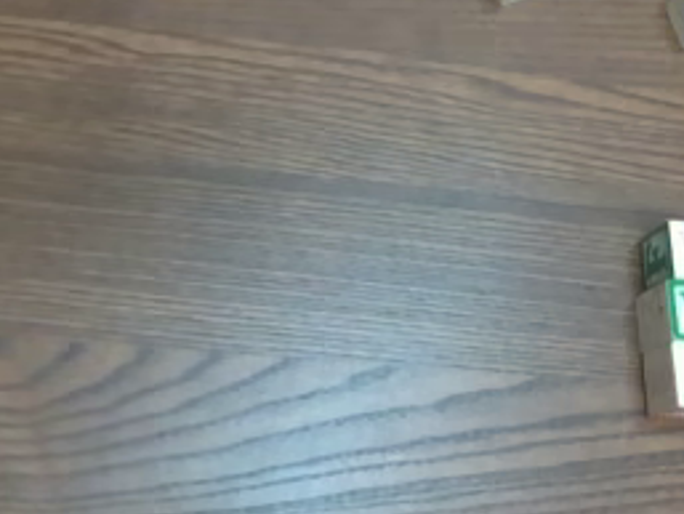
Question: Determine whether the spot at pixel 371,454 is positioned farther from the camera than the spot at pixel 349,14. Format: JSON
Answer: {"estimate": false}

Question: Can you tell how far the spot at pixel 254,123 is from the camera in cm? Format: JSON
Answer: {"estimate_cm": 42.6}

Question: What distance separates the spot at pixel 113,283 from the camera in cm? Format: JSON
Answer: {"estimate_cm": 38.9}

Question: If I'm looking through this camera, how far away is the spot at pixel 672,203 in cm? Format: JSON
Answer: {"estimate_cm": 45.1}

Question: Work out how far the spot at pixel 349,14 is from the spot at pixel 371,454. (Unit: cm) Format: JSON
Answer: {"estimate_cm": 22.6}

